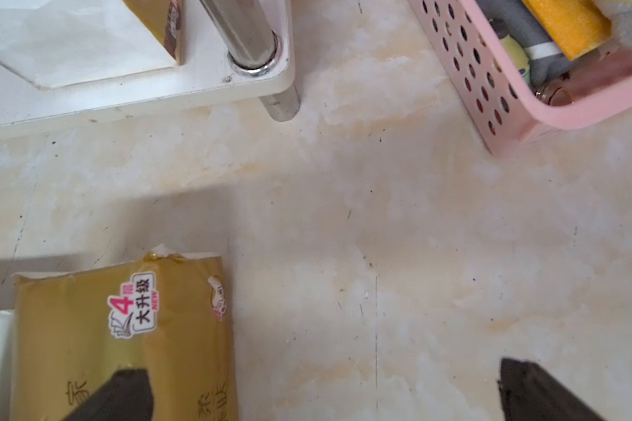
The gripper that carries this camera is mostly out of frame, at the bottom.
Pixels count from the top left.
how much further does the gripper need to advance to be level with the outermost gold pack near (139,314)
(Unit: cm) 6.4
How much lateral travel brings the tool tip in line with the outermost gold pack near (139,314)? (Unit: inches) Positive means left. 3.3
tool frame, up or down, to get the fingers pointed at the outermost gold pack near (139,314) down
